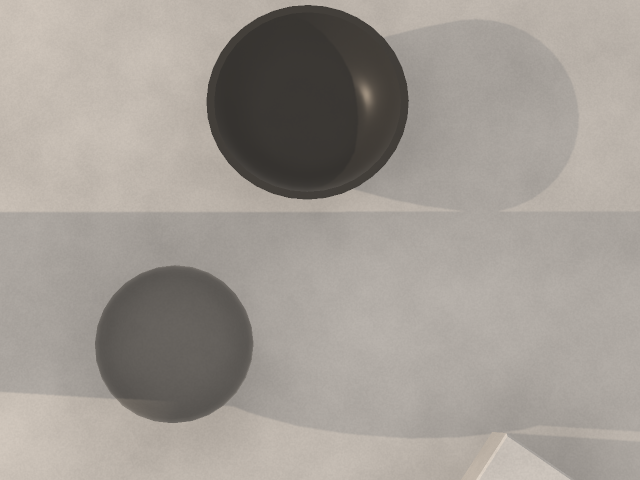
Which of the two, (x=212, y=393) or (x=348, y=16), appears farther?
(x=348, y=16)

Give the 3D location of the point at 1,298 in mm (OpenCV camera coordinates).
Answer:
(-125, 23, 402)

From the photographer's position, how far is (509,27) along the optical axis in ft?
1.38

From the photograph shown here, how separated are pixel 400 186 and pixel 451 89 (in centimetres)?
4.6

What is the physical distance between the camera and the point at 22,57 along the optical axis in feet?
1.38

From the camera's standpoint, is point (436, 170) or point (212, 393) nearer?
point (212, 393)

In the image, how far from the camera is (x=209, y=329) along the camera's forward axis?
0.35 meters

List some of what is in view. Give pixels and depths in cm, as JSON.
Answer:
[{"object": "bowl", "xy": [307, 102], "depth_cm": 41.1}]

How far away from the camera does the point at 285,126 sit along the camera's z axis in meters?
0.41

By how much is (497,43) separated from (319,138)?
0.276 ft

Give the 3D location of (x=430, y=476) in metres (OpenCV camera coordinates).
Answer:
(0.042, 0.090, 0.390)

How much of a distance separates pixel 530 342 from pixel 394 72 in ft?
0.39

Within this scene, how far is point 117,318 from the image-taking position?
35.0 centimetres

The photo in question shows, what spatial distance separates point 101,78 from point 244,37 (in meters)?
0.07

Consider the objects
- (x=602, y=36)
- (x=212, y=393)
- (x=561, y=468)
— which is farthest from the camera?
(x=602, y=36)

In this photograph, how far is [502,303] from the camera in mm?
401

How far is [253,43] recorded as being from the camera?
400 mm

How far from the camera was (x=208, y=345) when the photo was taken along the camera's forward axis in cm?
34.6
